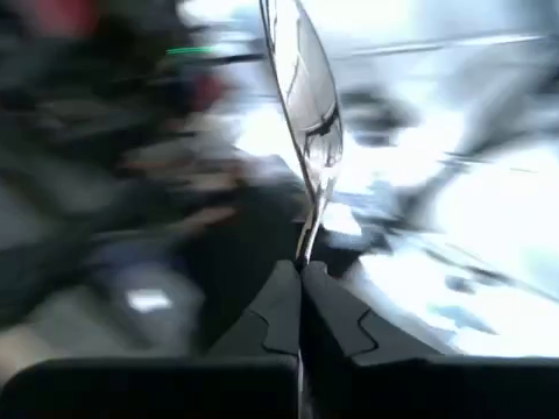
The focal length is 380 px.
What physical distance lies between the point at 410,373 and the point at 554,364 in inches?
0.52

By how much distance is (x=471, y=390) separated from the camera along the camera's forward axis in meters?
0.036

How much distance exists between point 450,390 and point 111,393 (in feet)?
0.107

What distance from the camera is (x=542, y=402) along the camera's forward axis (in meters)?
0.037

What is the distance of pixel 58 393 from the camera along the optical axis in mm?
35

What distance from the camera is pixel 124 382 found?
35mm

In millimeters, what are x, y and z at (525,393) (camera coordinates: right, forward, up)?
(24, 37, -18)

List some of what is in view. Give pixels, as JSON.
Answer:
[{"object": "slim spoon", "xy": [305, 105]}]

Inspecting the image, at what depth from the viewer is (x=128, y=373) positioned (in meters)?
0.035

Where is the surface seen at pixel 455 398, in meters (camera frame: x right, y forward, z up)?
(0.017, 0.037, -0.018)

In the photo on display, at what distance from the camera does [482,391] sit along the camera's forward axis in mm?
37

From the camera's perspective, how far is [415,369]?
4.0 cm

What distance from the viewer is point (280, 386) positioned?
3.6 centimetres
